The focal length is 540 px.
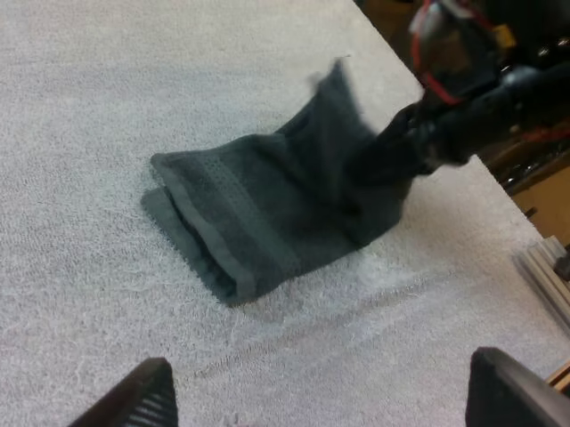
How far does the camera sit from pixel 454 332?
1.519 feet

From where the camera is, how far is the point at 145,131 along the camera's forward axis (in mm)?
428

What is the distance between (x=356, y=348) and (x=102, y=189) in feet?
0.72

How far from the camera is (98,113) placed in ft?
1.38

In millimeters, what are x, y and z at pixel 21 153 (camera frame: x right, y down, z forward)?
(-187, -48, 375)

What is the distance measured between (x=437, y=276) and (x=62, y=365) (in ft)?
1.06

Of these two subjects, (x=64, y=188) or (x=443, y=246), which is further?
(x=443, y=246)

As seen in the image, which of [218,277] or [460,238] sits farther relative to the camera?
[460,238]

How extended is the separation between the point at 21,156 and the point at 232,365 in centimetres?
20.3

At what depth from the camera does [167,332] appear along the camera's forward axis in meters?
0.35

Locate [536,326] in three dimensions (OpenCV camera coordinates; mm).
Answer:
(225, 97, 510)

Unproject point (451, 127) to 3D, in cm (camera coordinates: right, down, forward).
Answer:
(9.7, -5.9, 33.7)

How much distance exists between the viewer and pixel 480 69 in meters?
0.32

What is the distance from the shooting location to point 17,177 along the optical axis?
14.34 inches

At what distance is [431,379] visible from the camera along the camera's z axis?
42.3 centimetres

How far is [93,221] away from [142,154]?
7.0cm

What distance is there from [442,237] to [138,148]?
0.30 m

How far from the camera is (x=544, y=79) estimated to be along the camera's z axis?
309 mm

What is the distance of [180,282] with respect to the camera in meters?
0.37

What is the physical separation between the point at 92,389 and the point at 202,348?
0.242 feet
